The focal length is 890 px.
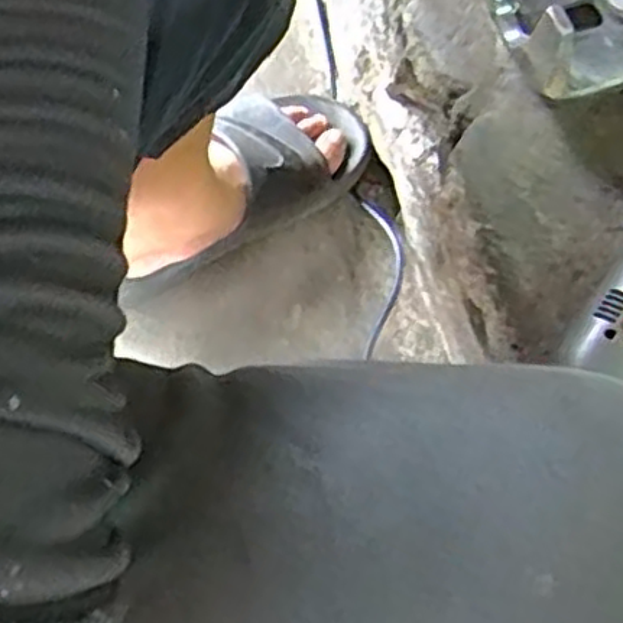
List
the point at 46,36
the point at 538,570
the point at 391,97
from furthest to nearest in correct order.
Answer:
the point at 391,97 > the point at 538,570 > the point at 46,36

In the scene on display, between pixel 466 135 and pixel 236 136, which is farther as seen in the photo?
pixel 236 136

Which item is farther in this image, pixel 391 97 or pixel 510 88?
pixel 391 97

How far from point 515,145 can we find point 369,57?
191 mm

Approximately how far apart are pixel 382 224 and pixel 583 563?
55.2 cm

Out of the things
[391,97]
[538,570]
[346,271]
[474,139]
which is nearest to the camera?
[538,570]

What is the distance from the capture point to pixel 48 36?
19.5 cm

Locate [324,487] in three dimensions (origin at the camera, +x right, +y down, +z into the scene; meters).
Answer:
(0.003, 0.046, 0.236)

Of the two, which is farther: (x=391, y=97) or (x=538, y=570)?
(x=391, y=97)

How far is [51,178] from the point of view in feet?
0.63

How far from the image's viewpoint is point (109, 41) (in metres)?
0.21

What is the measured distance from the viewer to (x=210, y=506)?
232mm

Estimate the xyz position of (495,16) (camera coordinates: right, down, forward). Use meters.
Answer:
(0.114, -0.184, 0.544)

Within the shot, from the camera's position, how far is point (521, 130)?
1.773 feet

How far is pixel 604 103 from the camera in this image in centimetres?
53.7

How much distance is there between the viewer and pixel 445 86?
569mm

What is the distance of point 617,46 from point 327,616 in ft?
1.43

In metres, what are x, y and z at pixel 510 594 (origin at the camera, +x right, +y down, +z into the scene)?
(0.048, 0.067, 0.220)

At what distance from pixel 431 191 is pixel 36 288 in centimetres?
50.5

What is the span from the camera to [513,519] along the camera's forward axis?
227mm

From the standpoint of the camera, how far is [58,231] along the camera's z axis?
0.629 ft

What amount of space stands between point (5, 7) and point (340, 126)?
583mm

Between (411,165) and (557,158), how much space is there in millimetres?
167
